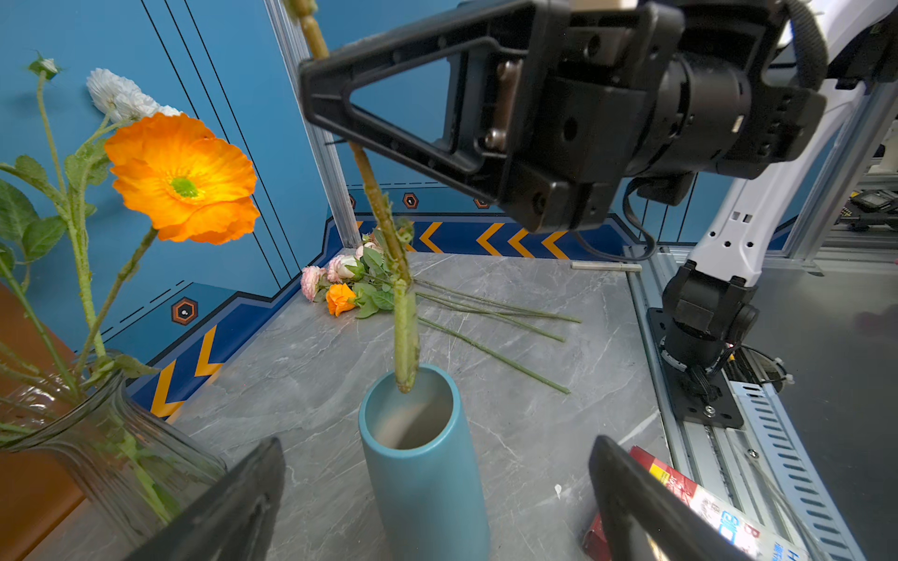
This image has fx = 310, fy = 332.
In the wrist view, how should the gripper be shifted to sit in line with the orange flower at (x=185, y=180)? 132mm to the left, 55mm up.
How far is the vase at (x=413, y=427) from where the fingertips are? About 184mm.
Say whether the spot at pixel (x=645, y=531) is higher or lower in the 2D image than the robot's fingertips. Lower.
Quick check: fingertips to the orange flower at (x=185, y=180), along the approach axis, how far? About 110mm.
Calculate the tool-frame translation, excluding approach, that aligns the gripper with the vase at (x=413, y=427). 18mm to the left, 138mm down.
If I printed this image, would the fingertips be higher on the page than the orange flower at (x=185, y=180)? No.
